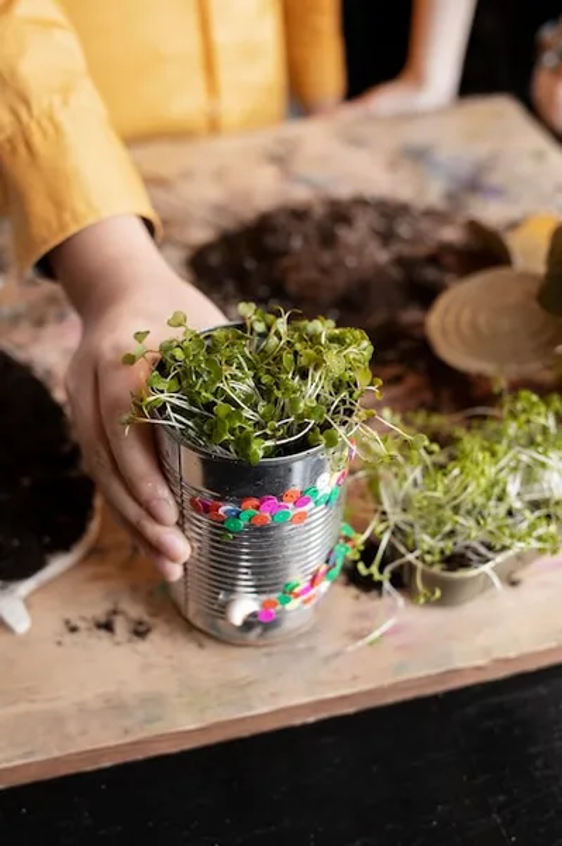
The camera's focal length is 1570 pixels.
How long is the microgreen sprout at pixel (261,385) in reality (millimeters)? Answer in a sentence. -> Physically, the microgreen sprout at pixel (261,385) is about 111 millimeters in length.
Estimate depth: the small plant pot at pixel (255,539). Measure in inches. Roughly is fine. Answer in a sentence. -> The camera is separated from the small plant pot at pixel (255,539) by 27 inches.
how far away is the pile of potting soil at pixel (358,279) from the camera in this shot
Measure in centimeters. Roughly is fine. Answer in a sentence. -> The pile of potting soil at pixel (358,279) has a depth from the camera of 98 centimeters.
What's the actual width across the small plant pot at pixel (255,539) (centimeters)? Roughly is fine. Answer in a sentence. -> A gripper closing on the small plant pot at pixel (255,539) needs an opening of about 8 centimeters.
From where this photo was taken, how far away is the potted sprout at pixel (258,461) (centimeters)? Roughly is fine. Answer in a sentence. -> The camera is separated from the potted sprout at pixel (258,461) by 66 centimeters.
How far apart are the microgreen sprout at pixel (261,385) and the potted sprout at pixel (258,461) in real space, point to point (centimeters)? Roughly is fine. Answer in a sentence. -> The actual distance between the microgreen sprout at pixel (261,385) and the potted sprout at pixel (258,461) is close to 4 centimeters.
